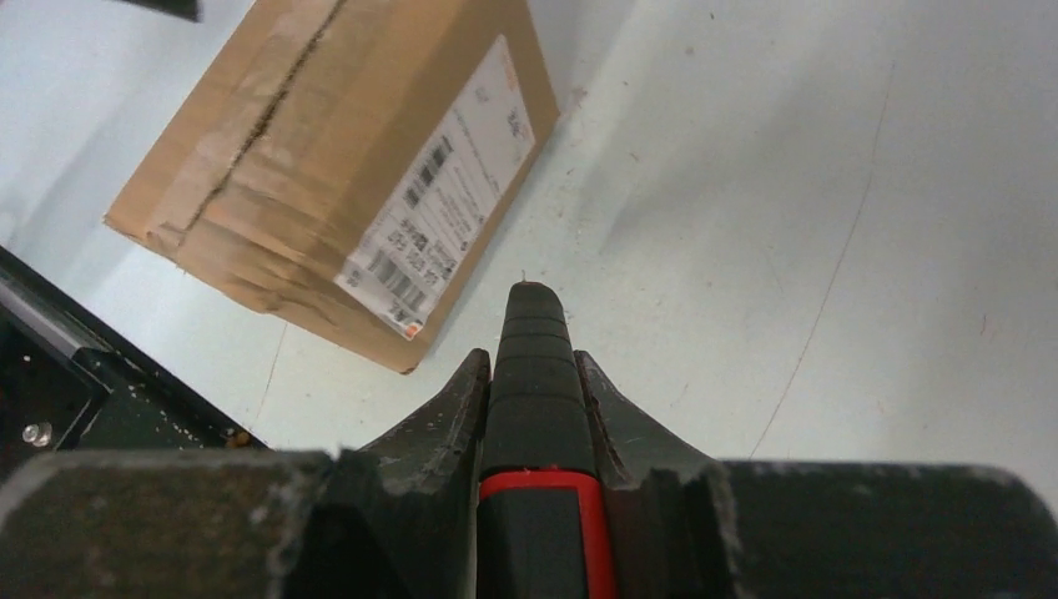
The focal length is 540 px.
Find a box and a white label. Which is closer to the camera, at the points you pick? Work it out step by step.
Box: pixel (321, 187), depth ≈ 19.7 cm
White label: pixel (398, 271), depth ≈ 23.9 cm
Compare the depths: 19.7 < 23.9
Closer: box
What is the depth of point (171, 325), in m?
0.330
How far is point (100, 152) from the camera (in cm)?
38.3
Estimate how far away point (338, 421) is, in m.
0.292
